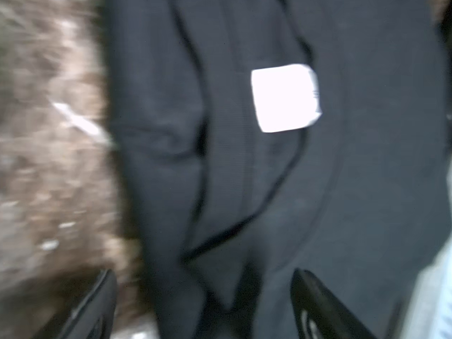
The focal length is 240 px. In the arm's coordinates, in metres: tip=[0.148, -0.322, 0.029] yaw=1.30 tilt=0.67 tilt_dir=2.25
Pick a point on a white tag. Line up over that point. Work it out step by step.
White tag: at (286, 85)
Where the gripper would land: (191, 269)
Offset right in the image ≈ 0.046 m
Offset up in the image ≈ 0.079 m
Image right, in the arm's axes = (cos(yaw), sin(yaw)) = (cos(1.30), sin(1.30)) = (0.267, 0.964)
Image up, in the arm's axes = (-sin(yaw), cos(yaw)) = (-0.964, 0.267)
Move = offset right × image right + offset up × image up = 0.046 × (0.267, 0.964) + 0.079 × (-0.964, 0.267) = (-0.064, 0.065) m
Goal = tip + move = (0.148, -0.322) + (-0.064, 0.065) = (0.084, -0.257) m
Distance to move = √((-0.064)² + 0.065²) = 0.091 m
Lined up already (within 0.02 m)? 0.091 ≥ 0.02, so no
